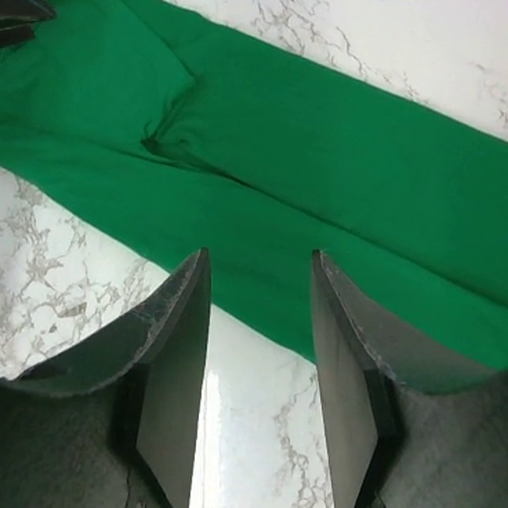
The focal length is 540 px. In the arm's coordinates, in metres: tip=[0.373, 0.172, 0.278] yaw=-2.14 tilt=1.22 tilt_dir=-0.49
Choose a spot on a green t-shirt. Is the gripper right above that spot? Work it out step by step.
Green t-shirt: at (351, 177)
Where the gripper would land: (337, 339)
Offset right in the picture: about 0.017 m
Offset up in the picture: about 0.121 m
Picture right, in the arm's axes = (cos(yaw), sin(yaw)) = (cos(-2.14), sin(-2.14)) = (-0.539, -0.842)
Picture up, in the arm's axes = (-sin(yaw), cos(yaw)) = (0.842, -0.539)
Move = offset right * picture right + offset up * picture up = 0.017 * (-0.539, -0.842) + 0.121 * (0.842, -0.539) = (0.093, -0.080) m
New position = tip + move = (0.373, 0.172) + (0.093, -0.080) = (0.466, 0.092) m
Distance to move = sqrt(0.093^2 + (-0.080)^2) = 0.123 m
Lined up (within 0.02 m)? 0.123 >= 0.02, so no
